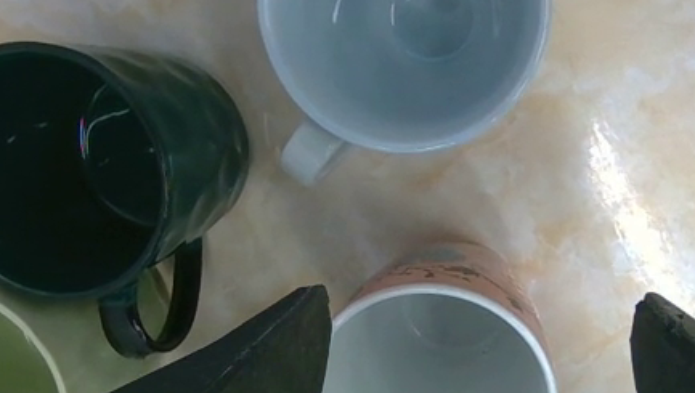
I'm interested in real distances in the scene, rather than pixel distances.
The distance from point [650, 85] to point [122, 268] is 22.4 centimetres.
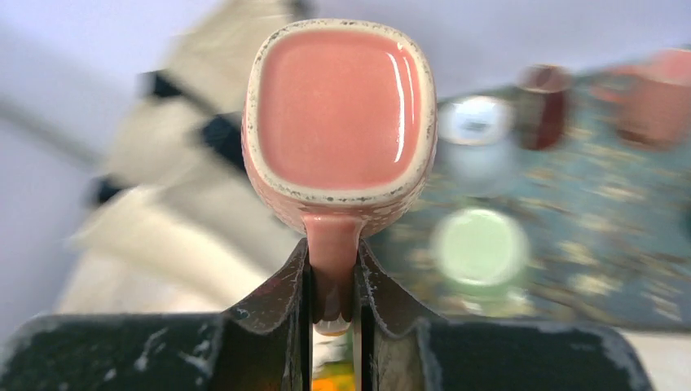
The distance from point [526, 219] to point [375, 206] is 36.0 centimetres.
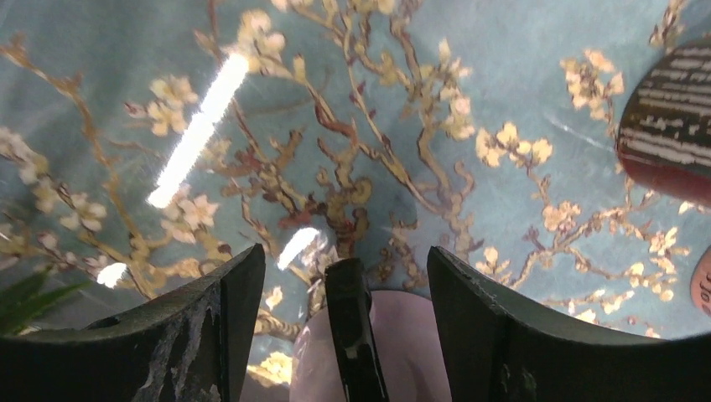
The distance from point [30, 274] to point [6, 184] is 4.2 centimetres.
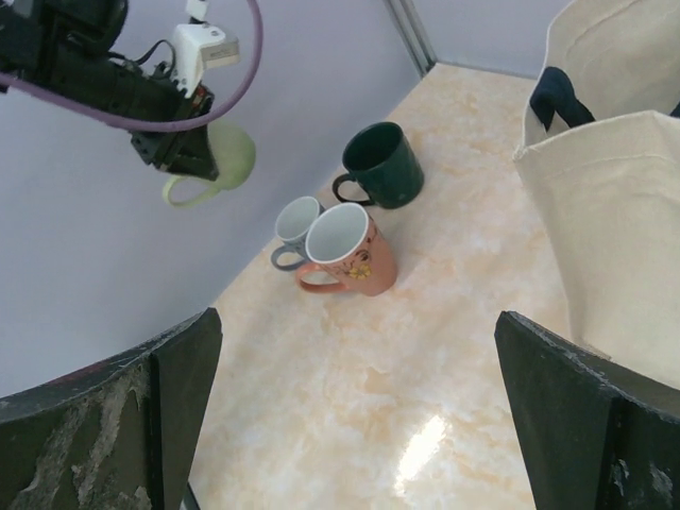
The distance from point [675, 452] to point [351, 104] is 78.4 centimetres.
